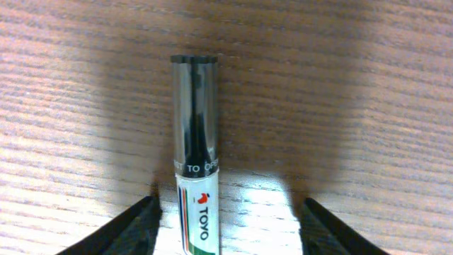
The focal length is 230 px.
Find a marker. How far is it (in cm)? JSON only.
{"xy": [195, 161], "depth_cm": 7.4}
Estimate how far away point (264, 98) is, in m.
0.082
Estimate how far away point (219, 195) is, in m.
0.095
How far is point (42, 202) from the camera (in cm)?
9.6
